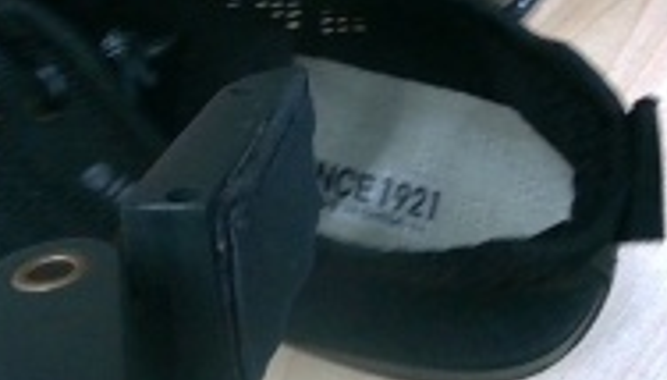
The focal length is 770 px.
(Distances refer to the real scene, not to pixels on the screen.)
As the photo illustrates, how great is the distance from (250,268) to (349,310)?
120 millimetres

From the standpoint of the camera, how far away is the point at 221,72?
218 mm

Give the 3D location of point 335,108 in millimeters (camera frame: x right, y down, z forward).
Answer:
(1, -24, 226)

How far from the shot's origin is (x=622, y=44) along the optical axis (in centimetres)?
23.4

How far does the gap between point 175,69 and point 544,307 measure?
12.1cm

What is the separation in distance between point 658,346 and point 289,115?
169 millimetres

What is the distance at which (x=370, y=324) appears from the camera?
0.669ft

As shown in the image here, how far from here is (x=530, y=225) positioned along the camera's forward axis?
0.703ft

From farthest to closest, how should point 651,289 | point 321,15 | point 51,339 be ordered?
point 651,289 → point 321,15 → point 51,339

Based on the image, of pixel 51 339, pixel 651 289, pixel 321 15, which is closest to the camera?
pixel 51 339

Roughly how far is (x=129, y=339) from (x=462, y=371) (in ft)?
0.506

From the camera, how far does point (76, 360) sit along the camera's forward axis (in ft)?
0.221

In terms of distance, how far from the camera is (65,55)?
223 millimetres

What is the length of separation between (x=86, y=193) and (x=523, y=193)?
0.120 metres

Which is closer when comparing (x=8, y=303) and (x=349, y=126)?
(x=8, y=303)

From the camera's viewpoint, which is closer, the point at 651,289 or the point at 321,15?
the point at 321,15

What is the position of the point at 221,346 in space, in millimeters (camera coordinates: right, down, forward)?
(-11, 16, 82)

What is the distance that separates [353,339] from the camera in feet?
0.675

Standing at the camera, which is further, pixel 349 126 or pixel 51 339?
pixel 349 126

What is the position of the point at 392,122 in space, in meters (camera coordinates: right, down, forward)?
(0.017, -0.020, 0.222)

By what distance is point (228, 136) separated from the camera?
0.091 metres

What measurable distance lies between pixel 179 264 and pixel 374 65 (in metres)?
0.138

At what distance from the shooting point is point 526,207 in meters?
0.214
